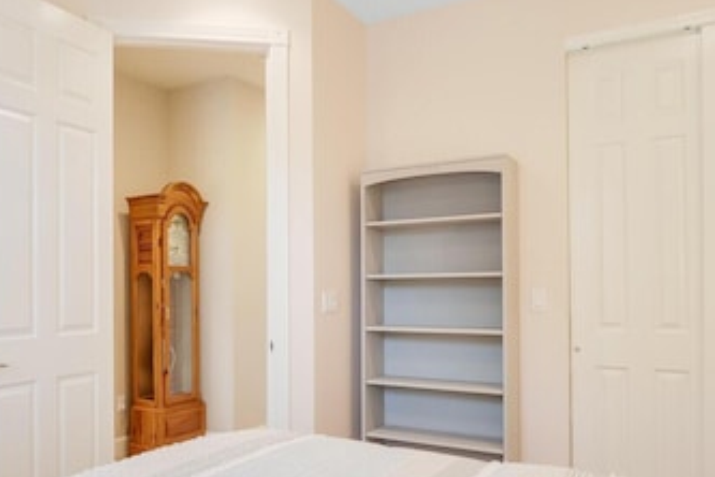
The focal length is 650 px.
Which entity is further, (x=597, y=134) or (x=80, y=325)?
(x=597, y=134)

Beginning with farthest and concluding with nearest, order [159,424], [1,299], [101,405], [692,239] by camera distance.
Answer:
[159,424] > [692,239] > [101,405] > [1,299]

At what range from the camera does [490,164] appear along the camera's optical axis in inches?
129

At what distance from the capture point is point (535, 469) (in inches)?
69.1

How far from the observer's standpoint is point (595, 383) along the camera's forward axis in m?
3.22

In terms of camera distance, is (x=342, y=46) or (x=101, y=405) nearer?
(x=101, y=405)

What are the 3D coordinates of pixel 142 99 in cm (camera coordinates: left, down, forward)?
(158, -101, 462)

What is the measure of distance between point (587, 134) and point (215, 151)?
249cm

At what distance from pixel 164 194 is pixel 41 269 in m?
1.81

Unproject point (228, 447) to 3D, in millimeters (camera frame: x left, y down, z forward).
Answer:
(363, 586, 1756)

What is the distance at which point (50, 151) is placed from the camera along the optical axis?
8.14 ft

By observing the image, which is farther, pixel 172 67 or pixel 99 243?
pixel 172 67

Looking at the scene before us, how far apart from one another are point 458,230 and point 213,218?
6.23 ft

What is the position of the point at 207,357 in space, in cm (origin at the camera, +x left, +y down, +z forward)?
(109, 86, 453)

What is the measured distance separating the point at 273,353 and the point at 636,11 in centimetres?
226

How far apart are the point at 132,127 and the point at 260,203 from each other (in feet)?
3.56

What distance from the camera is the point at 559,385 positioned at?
328 cm

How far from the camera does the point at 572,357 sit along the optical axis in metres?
3.27

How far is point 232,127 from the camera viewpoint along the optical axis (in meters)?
4.66

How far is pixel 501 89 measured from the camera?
3.50 metres

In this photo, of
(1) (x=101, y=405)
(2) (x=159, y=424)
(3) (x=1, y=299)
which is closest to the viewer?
(3) (x=1, y=299)

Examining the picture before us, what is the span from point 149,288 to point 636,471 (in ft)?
9.75

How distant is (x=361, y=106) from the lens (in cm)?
373
